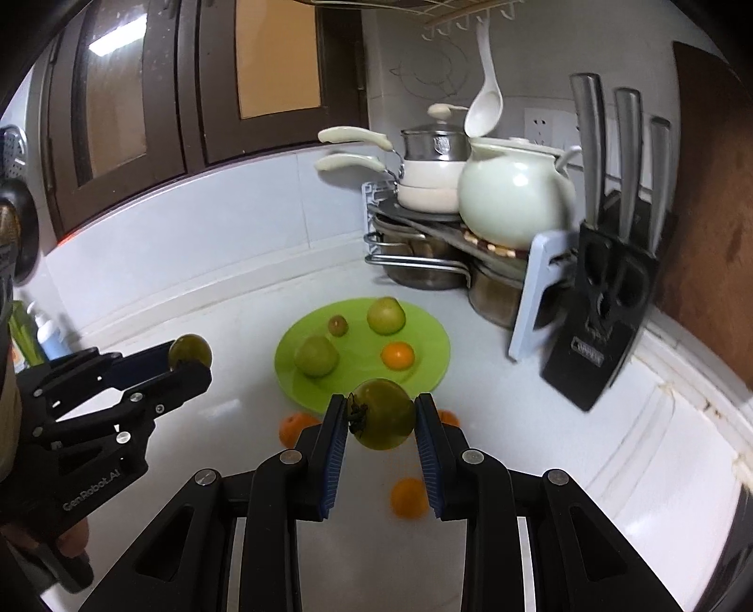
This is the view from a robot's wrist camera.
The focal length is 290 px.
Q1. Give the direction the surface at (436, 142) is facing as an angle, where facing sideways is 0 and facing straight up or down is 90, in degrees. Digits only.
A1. 8

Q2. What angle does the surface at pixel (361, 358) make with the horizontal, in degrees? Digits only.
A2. 1

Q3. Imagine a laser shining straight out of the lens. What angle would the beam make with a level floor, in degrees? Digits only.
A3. 33

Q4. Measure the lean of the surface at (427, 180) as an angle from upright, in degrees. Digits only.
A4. 17

